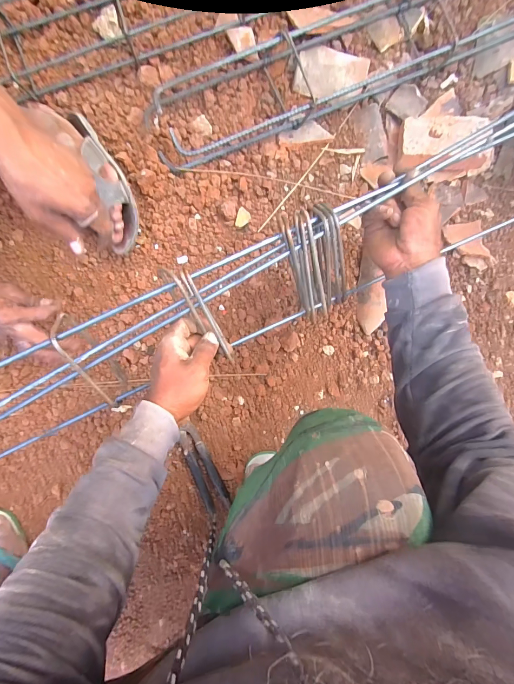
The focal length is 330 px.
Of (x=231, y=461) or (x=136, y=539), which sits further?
(x=231, y=461)

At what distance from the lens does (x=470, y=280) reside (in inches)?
26.40

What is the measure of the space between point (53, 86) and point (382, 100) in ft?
2.17

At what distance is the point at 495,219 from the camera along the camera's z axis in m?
0.67

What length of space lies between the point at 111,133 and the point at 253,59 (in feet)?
1.02

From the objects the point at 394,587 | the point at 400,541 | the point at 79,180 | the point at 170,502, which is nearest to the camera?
the point at 394,587

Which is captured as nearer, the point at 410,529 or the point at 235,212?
the point at 410,529

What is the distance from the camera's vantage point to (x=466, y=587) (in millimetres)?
192

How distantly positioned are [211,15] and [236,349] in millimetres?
670

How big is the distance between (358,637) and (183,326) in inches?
13.67

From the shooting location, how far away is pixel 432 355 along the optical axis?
1.268 ft

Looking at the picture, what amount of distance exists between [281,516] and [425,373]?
25.0 centimetres

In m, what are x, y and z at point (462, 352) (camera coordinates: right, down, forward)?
(0.236, 0.012, 0.377)

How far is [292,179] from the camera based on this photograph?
67.1cm

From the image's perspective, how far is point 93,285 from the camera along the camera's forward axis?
0.65 metres

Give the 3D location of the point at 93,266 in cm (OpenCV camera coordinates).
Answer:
(-32.1, -14.9, 64.2)

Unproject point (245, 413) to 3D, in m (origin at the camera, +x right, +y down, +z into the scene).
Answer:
(-0.023, 0.139, 0.639)

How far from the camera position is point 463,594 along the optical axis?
19.1cm

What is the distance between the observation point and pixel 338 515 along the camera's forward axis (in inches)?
9.20

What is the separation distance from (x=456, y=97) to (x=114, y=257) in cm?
75.8

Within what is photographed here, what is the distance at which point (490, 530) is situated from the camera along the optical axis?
0.740ft

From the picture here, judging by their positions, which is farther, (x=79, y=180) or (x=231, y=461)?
(x=231, y=461)

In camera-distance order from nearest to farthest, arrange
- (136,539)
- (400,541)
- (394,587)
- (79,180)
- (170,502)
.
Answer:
(394,587)
(400,541)
(136,539)
(79,180)
(170,502)
